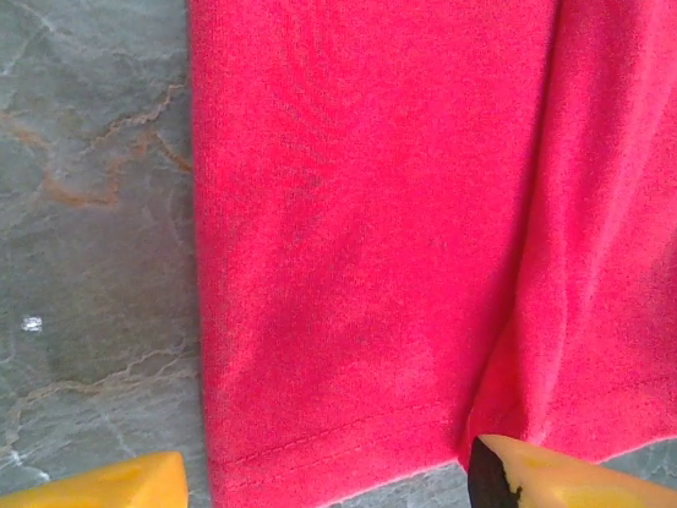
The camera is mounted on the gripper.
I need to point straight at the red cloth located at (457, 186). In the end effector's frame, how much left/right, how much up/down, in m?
Move 0.032 m to the right and 0.042 m up.
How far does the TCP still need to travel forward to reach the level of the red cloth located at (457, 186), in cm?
Around 4.9 cm forward.
